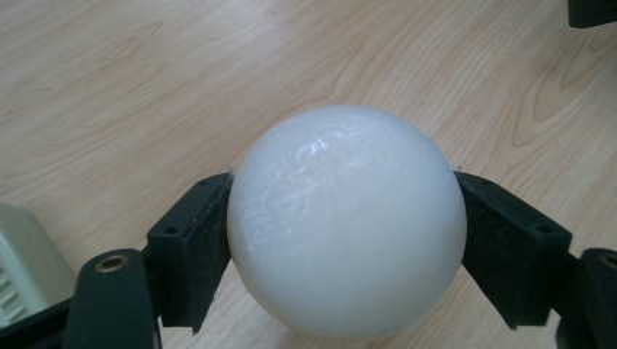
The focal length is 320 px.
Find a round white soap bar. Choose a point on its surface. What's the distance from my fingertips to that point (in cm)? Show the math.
Where the fingertips would meet: pixel (335, 195), depth ≈ 11.4 cm
Round white soap bar: pixel (348, 223), depth ≈ 7.1 cm
Ahead = object depth - fingertip depth = 7.1 - 11.4 = -4.3 cm
Right of the fingertips ≈ -0.1 cm
Down from the fingertips ≈ 0.4 cm
Distance = sqrt(ahead^2 + right^2 + down^2) = sqrt((-4.3)^2 + (-0.1)^2 + 0.4^2) = 4.3 cm
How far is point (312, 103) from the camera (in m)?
0.223
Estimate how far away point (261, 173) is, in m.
0.079
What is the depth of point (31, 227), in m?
0.175
